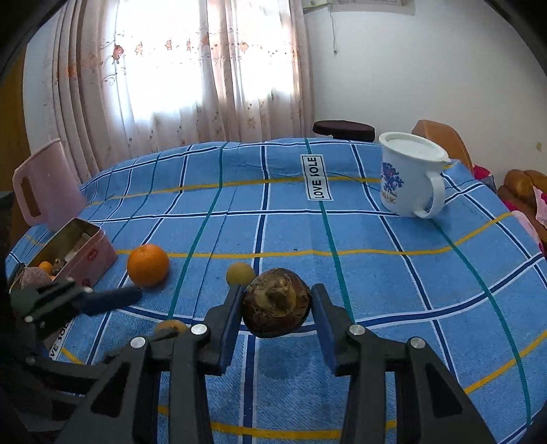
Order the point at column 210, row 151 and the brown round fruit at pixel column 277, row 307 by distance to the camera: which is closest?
the brown round fruit at pixel column 277, row 307
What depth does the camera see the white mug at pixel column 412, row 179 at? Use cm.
20.7 centimetres
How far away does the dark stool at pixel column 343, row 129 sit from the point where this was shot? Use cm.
164.0 centimetres
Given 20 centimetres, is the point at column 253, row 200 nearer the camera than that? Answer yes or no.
no
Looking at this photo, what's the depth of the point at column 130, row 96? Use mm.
725 millimetres
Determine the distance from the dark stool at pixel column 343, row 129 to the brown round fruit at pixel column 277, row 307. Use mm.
1921 millimetres
